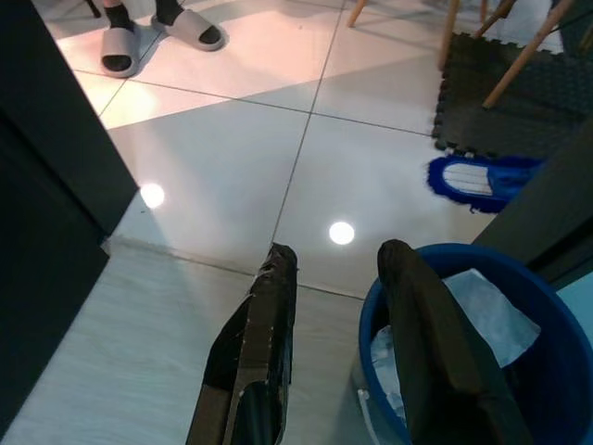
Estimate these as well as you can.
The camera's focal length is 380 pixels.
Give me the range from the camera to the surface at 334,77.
around 44.5 inches
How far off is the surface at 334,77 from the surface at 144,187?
around 25.1 inches
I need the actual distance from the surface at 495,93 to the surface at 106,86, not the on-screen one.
around 42.7 inches
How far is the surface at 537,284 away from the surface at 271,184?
around 23.3 inches
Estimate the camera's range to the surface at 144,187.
around 35.1 inches
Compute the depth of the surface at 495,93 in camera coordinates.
around 40.8 inches
